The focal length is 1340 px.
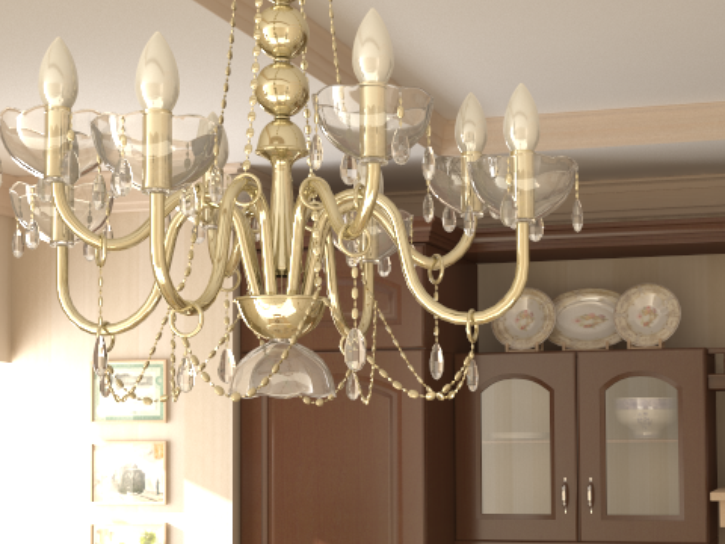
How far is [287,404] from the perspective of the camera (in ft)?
13.7

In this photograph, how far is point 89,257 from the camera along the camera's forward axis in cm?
140

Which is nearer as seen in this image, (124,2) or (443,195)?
(443,195)

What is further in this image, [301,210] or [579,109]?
[579,109]

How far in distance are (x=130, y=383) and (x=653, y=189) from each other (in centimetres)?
181

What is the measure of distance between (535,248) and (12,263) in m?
1.70

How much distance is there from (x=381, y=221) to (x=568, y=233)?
116 inches

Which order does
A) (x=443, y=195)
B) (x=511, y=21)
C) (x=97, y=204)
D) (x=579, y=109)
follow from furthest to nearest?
(x=579, y=109) → (x=511, y=21) → (x=443, y=195) → (x=97, y=204)

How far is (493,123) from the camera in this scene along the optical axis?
4030mm

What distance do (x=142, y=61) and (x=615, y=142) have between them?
3.00 meters

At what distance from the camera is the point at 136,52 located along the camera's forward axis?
301 centimetres

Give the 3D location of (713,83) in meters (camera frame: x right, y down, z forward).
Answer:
(0.95, -0.51, 3.59)

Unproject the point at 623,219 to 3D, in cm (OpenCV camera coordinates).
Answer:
(88, -18, 447)

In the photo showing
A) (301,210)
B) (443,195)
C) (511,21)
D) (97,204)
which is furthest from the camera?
(511,21)

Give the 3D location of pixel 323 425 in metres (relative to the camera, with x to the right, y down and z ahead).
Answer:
(-0.12, 0.47, 4.12)

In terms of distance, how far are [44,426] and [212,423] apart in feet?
1.93

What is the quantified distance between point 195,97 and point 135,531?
1.54m

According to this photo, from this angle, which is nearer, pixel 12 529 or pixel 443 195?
pixel 443 195

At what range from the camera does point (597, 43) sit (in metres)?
3.23

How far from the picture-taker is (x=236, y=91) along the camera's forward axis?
132 inches

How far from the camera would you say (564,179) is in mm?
1169

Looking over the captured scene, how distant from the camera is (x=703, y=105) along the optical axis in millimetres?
3798

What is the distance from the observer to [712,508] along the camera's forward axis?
4.07 metres
